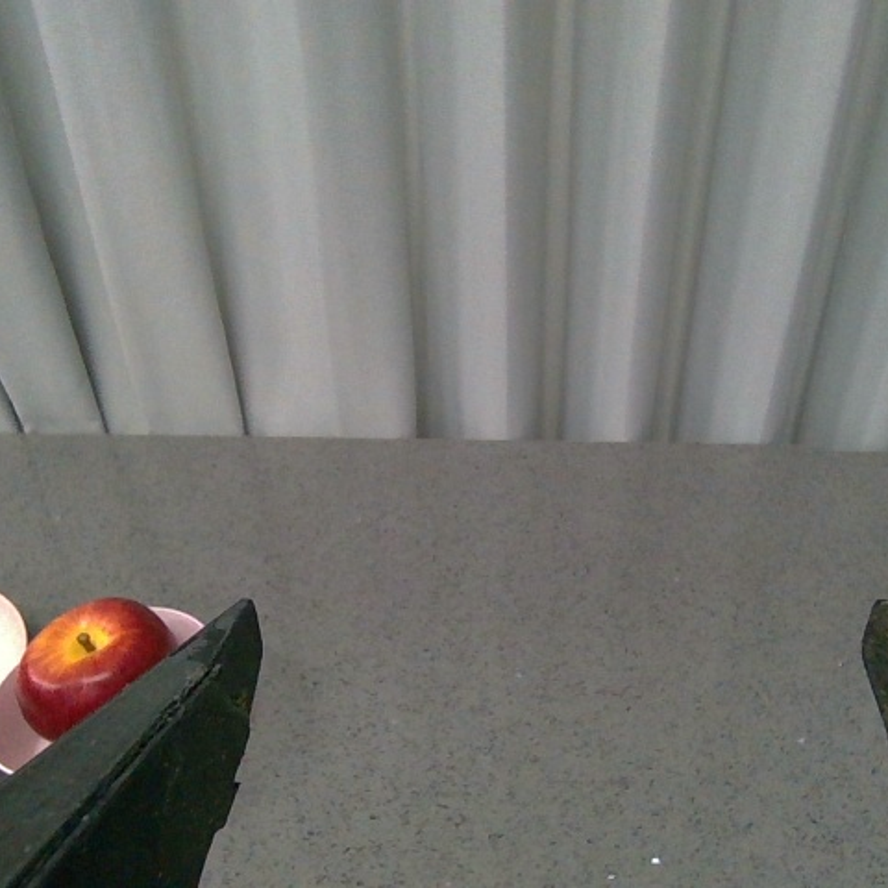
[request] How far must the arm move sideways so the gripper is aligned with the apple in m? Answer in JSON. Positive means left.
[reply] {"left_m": 0.206}
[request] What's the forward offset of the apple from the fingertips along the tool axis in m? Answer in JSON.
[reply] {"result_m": 0.202}
